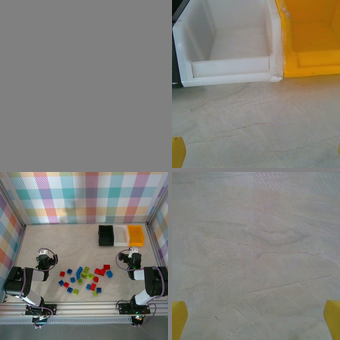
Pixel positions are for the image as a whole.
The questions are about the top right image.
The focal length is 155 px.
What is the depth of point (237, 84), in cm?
21.6
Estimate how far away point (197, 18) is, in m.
0.22
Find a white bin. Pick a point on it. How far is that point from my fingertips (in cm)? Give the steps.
Where the fingertips would meet: at (261, 144), depth ~ 9.3 cm
White bin: at (229, 38), depth ~ 29.4 cm
Forward = object depth - fingertip depth = 29.4 - 9.3 = 20.1 cm
Right of the fingertips ~ -5.8 cm
Down from the fingertips ~ -12.6 cm
Straight-line distance = sqrt(forward**2 + right**2 + down**2) = sqrt(20.1**2 + (-5.8)**2 + (-12.6)**2) = 24.4 cm
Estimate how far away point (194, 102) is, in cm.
20.1
